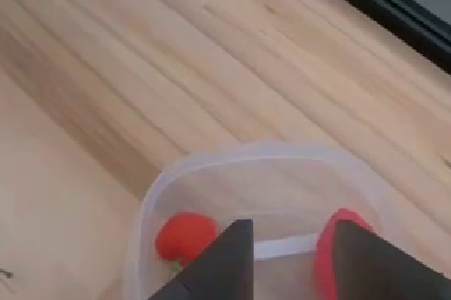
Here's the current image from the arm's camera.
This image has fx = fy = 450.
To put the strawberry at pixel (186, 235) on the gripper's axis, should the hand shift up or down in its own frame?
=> down
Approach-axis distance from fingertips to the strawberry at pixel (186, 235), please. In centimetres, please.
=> 15.2 cm
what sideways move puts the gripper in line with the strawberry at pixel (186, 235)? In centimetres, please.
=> left 5.5 cm
